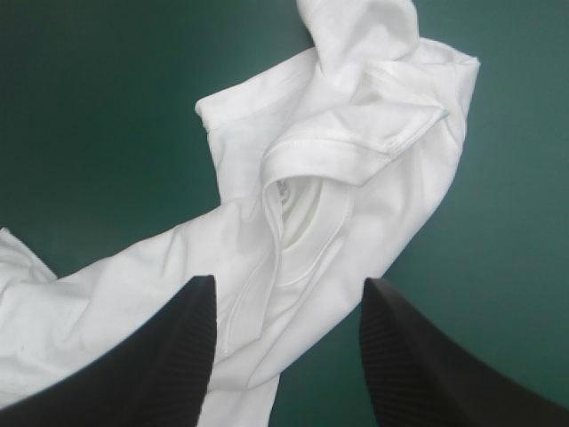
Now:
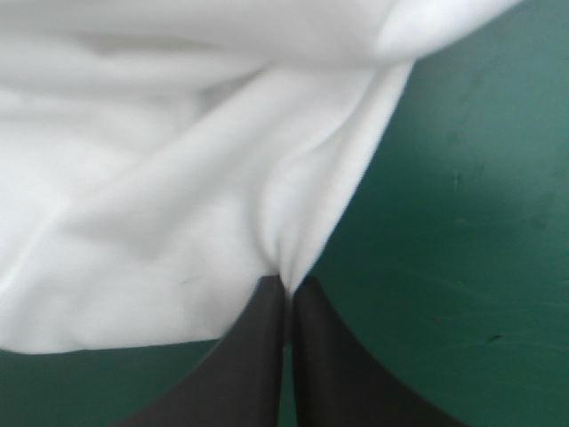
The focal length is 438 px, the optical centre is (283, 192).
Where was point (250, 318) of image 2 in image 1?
on the gripper
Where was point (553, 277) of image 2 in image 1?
out of view
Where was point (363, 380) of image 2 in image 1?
on the gripper
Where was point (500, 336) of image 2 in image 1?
out of view
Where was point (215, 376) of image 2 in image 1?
on the gripper
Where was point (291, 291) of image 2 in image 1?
on the gripper
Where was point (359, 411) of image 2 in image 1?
on the gripper
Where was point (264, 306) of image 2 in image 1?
on the gripper
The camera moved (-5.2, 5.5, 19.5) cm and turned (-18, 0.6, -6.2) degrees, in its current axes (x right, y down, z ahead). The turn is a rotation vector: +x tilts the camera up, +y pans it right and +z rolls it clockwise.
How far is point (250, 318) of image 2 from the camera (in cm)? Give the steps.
Match in image 1: it moves with the camera, so can't triangulate
Depth ≈ 9.4 cm
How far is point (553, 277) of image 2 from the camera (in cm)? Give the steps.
Match in image 1: out of view, so can't triangulate
Depth ≈ 13.3 cm
